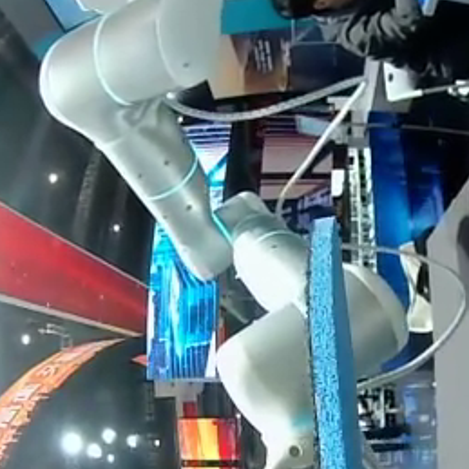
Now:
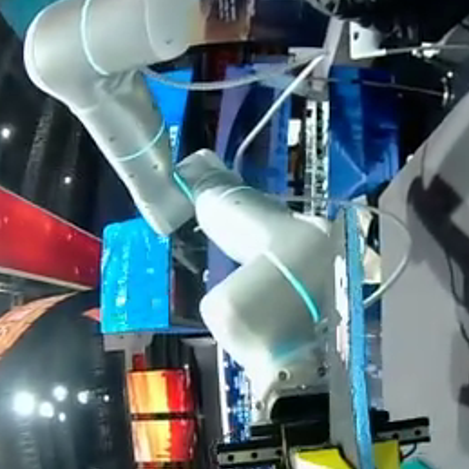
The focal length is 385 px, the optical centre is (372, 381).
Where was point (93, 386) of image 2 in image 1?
[143, 431]
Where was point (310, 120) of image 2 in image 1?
[353, 168]
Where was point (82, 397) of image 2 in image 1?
[131, 441]
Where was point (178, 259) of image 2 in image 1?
[226, 308]
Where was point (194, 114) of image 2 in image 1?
[237, 161]
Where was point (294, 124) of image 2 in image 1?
[338, 173]
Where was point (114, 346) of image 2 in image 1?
[165, 393]
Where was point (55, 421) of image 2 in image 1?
[103, 461]
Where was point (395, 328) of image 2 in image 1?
[450, 378]
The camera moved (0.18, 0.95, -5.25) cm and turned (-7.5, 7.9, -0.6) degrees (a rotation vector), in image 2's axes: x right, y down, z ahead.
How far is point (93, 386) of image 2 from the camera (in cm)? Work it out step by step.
Same point in image 1: (143, 431)
Lens distortion: too large to triangulate
Depth ≈ 508.5 cm
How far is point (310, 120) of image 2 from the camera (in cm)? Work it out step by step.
Same point in image 1: (353, 168)
Lens distortion: too large to triangulate
Depth ≈ 214.2 cm
